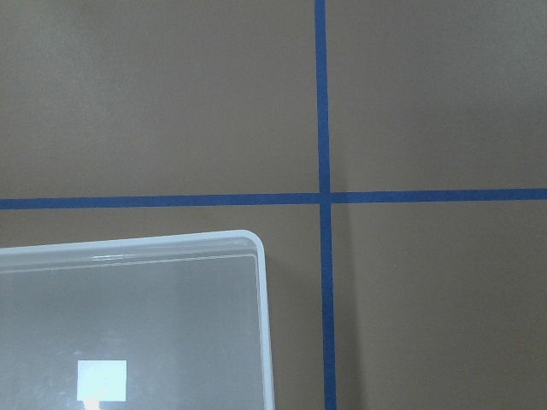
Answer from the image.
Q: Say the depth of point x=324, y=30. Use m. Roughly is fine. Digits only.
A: 0.38
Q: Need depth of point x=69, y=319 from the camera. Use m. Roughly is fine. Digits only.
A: 0.36
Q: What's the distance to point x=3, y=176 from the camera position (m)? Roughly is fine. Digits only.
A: 0.38
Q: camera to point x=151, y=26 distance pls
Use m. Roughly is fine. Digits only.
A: 0.39
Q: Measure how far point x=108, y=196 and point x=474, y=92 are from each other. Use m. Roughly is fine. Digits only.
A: 0.35
